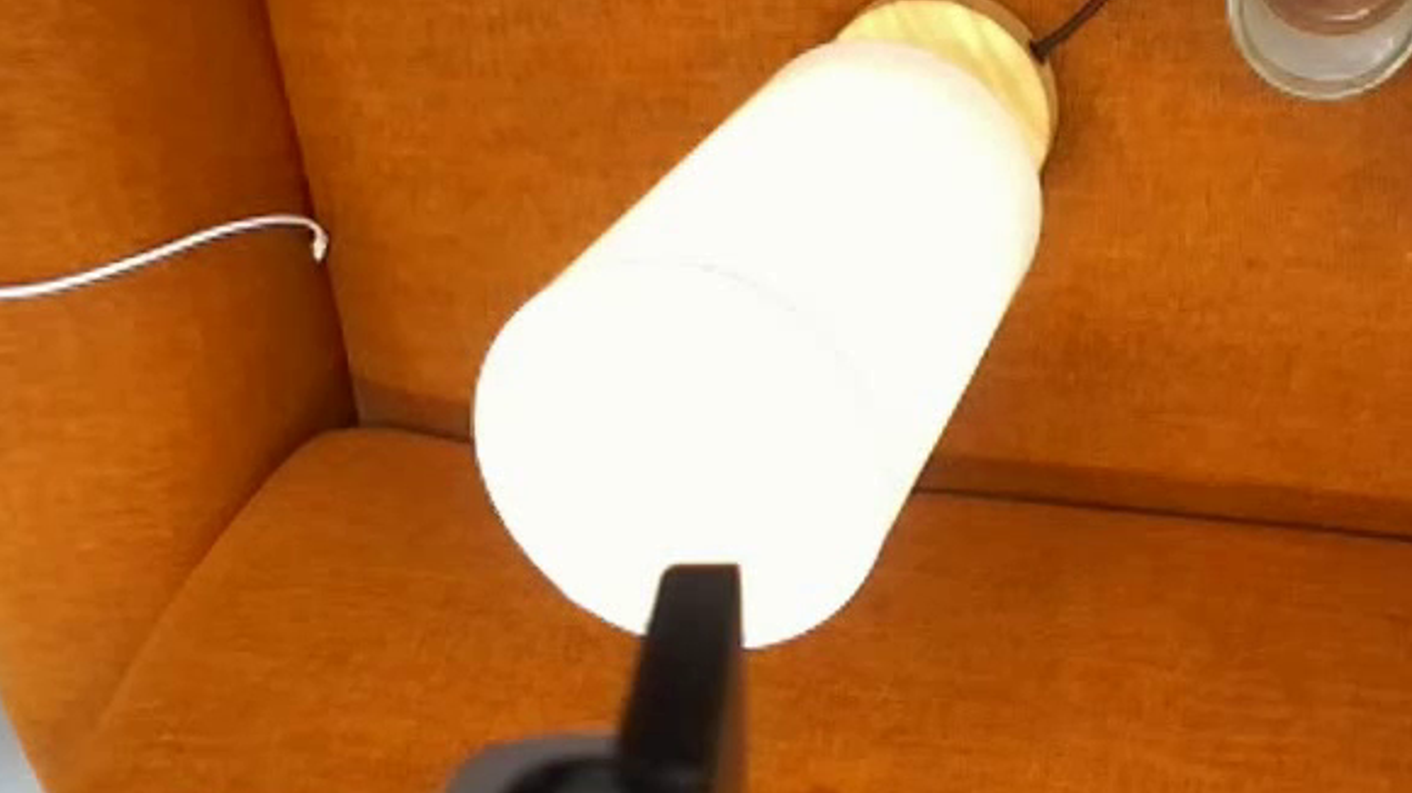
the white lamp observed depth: 57.6 centimetres.
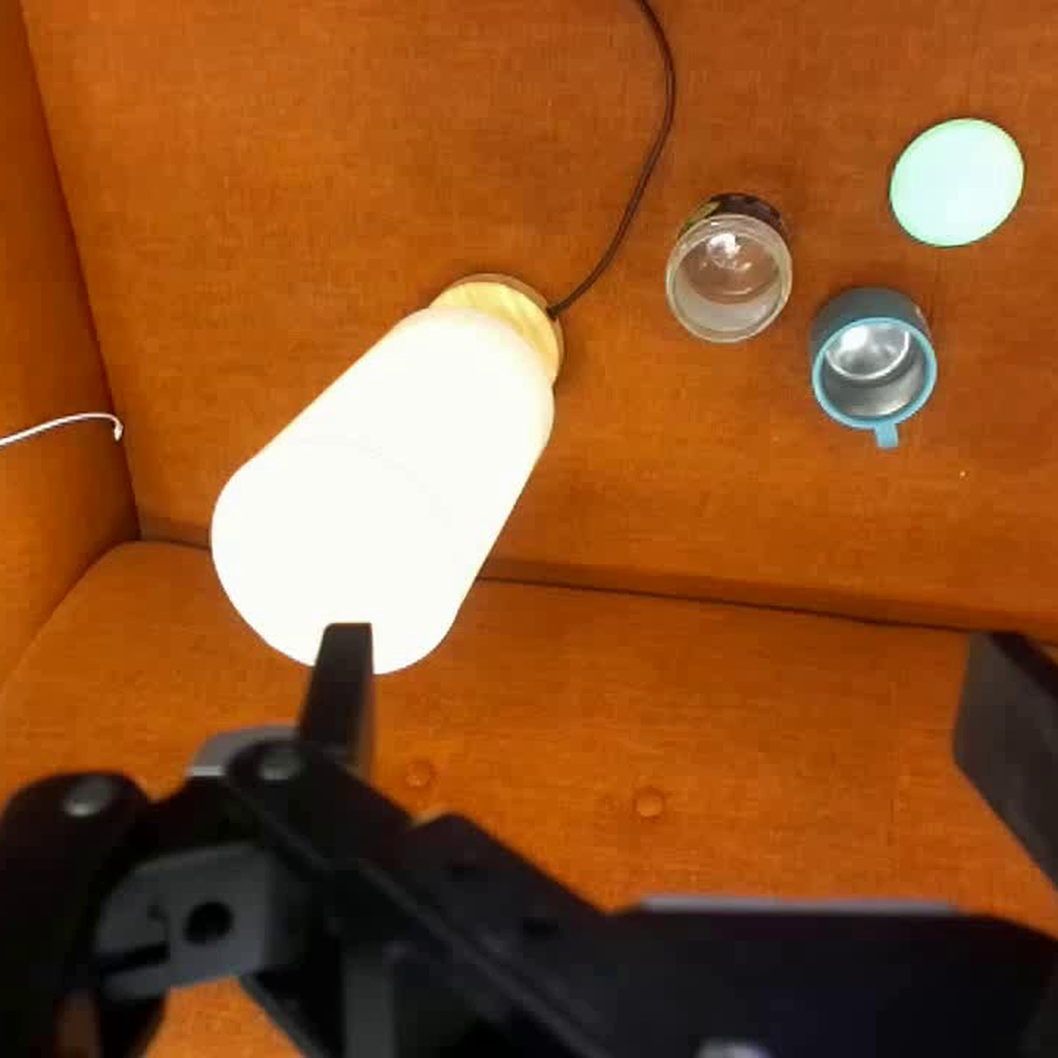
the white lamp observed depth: 57.6 centimetres.
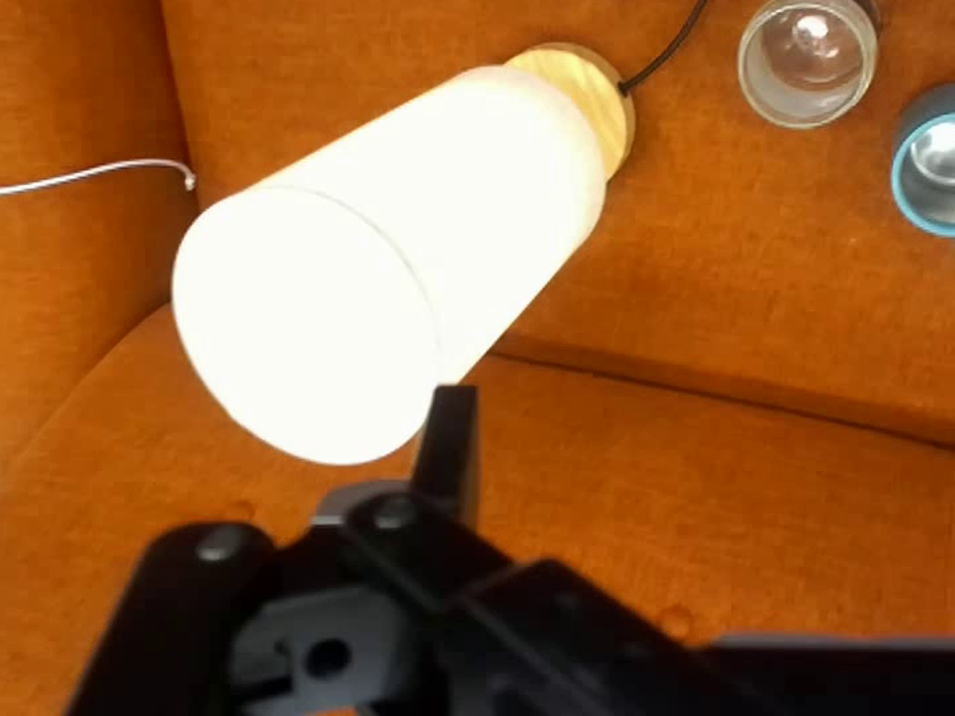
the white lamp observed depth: 45.0 centimetres.
